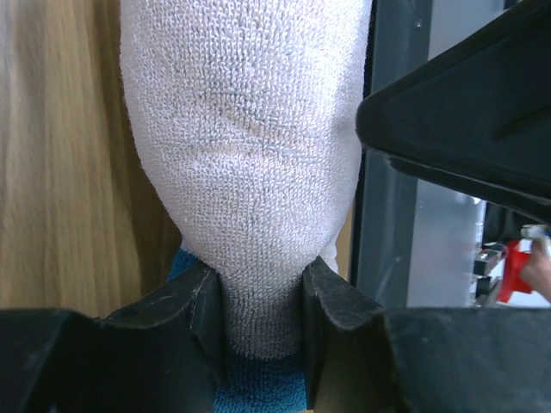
From where this photo was taken, how far away is the towel @ (x=245, y=146) in m?
0.096 metres
From the camera's point of view, is the surface at (x=50, y=207) more than 0.2 metres away? Return a boolean.
false
The surface at (x=293, y=65): more than 0.2 metres from the lens or not? Return a boolean.
false
So which is further, the surface at (x=134, y=216) or the surface at (x=500, y=302)?
the surface at (x=500, y=302)
